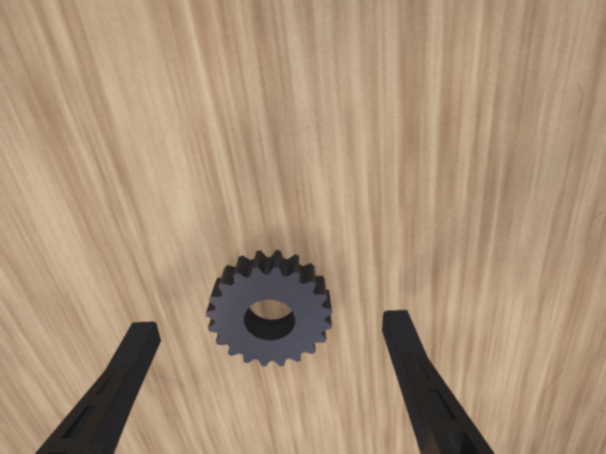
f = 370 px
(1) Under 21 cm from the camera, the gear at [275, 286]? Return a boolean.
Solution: true
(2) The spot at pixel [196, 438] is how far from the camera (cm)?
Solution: That's 14.8 cm.
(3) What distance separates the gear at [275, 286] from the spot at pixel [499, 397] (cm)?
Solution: My estimate is 10.3 cm.
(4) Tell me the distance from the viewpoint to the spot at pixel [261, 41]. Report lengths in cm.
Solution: Roughly 8.6 cm.
